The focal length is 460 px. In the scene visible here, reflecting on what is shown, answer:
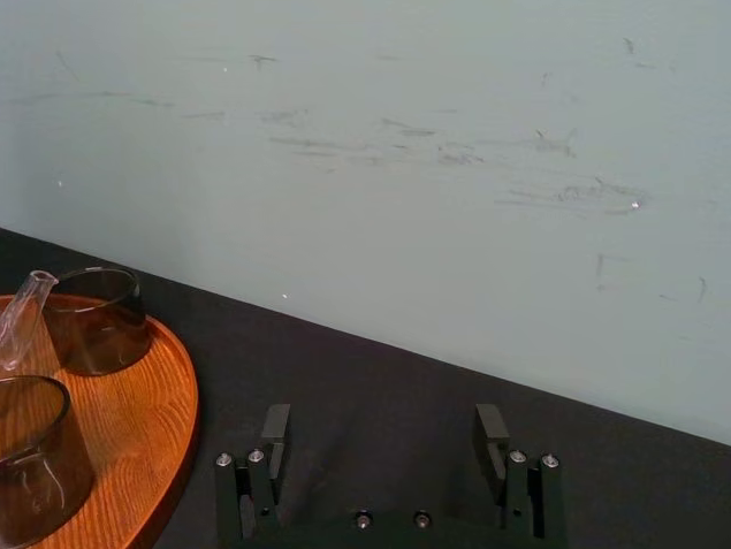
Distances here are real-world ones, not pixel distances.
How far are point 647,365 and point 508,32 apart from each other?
25.9cm

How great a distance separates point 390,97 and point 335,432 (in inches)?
9.55

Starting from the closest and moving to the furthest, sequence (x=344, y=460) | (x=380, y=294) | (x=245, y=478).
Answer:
(x=245, y=478)
(x=344, y=460)
(x=380, y=294)

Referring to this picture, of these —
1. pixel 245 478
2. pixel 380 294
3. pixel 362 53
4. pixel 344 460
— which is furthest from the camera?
pixel 380 294

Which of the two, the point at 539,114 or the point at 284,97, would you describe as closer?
the point at 539,114

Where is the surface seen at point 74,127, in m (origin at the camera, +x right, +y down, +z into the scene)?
(-0.303, -0.154, 0.472)

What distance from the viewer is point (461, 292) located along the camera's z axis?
1.232ft

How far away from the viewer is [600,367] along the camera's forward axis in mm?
354

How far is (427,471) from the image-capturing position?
28.7 centimetres

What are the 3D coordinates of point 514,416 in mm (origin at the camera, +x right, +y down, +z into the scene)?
(112, 107, 337)

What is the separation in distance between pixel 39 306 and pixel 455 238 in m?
0.298

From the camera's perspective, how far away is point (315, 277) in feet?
1.397

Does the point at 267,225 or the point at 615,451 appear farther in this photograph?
the point at 267,225

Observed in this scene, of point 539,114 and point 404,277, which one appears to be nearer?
point 539,114

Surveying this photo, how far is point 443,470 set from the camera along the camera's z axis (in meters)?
0.289

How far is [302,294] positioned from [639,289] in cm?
28.2

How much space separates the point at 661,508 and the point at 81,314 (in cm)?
40.0

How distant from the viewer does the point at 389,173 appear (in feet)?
1.170

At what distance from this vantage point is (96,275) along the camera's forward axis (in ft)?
1.190

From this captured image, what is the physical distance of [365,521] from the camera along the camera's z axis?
0.399ft

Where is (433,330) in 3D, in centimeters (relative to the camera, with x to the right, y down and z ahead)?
(6.0, 5.0, 40.0)

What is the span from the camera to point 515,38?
0.286 m

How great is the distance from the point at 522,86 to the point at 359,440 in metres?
0.259
